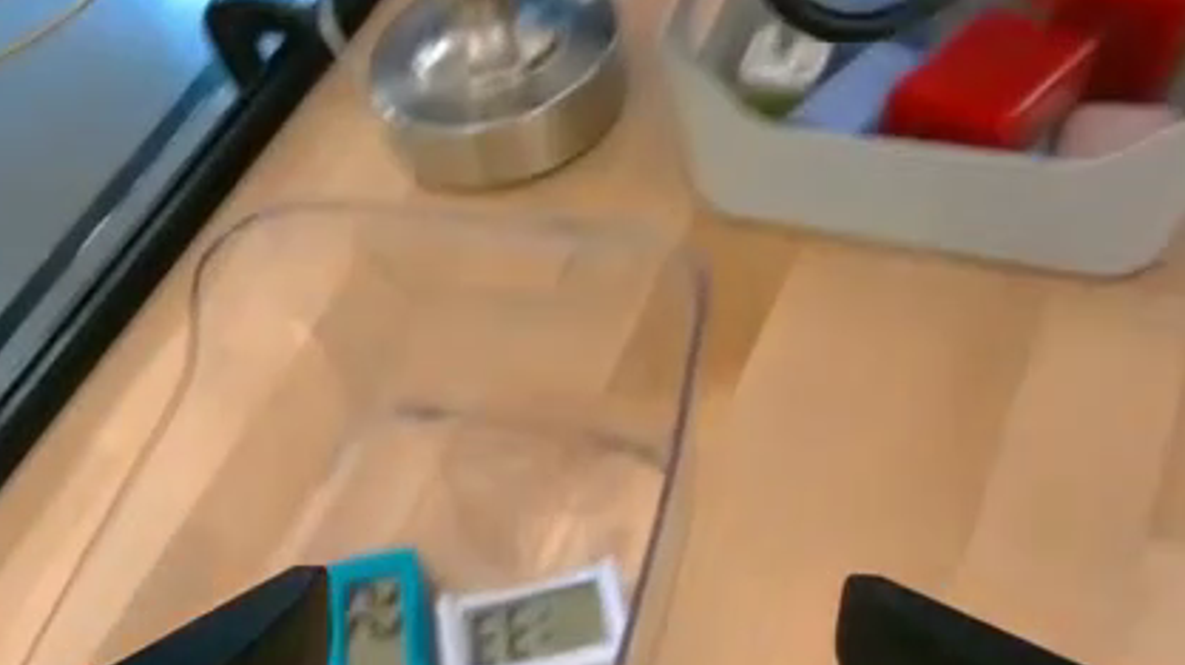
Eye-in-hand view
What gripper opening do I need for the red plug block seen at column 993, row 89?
0.057 m

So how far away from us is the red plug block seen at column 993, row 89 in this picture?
0.323 m

